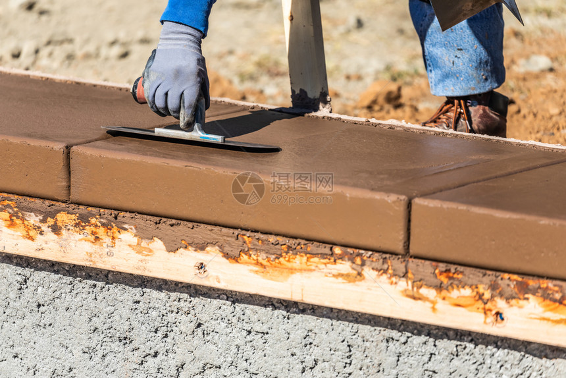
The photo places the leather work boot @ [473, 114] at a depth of 216 cm.
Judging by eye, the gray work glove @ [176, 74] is 171 cm from the camera.
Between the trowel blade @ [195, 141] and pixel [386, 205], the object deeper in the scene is the trowel blade @ [195, 141].
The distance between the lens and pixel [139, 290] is 166 cm.
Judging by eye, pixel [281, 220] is 151 cm from the camera.
